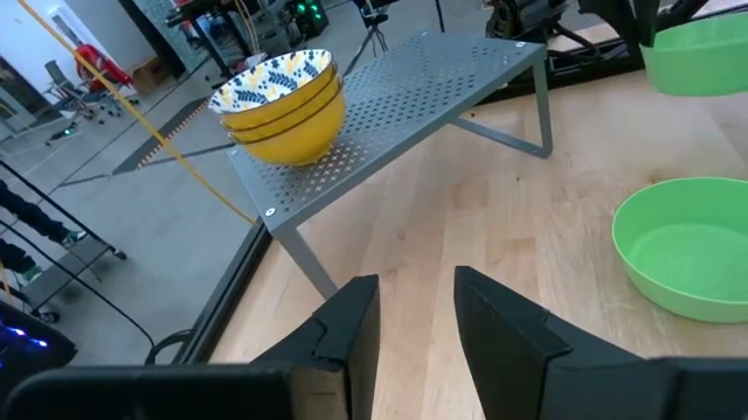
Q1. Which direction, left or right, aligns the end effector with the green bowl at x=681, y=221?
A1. right

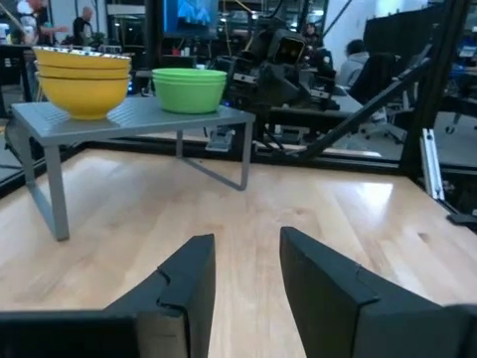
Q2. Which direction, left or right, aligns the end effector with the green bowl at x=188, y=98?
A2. left

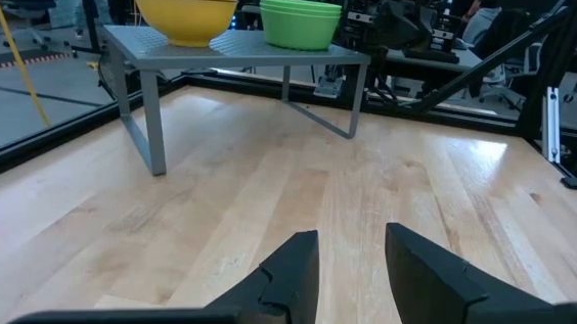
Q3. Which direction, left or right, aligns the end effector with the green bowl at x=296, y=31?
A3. left

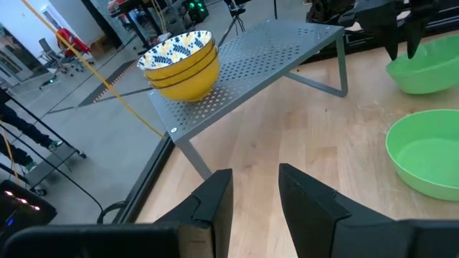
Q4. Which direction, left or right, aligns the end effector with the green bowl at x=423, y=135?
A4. right

